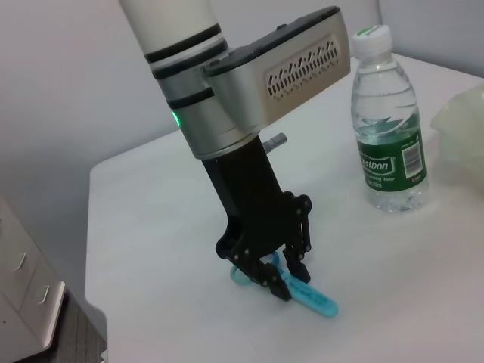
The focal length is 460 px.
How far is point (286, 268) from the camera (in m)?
0.441
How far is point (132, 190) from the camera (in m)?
0.704
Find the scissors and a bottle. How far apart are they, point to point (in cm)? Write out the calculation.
Scissors: at (301, 291), depth ≈ 40.1 cm
Bottle: at (386, 116), depth ≈ 41.2 cm
Gap across the image ≈ 17.2 cm
Depth gap = 41.2 − 40.1 = 1.1 cm
Straight-line distance = √(gap across the image² + depth gap²) = √(17.2² + 1.1²) = 17.2 cm
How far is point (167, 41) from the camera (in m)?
0.290
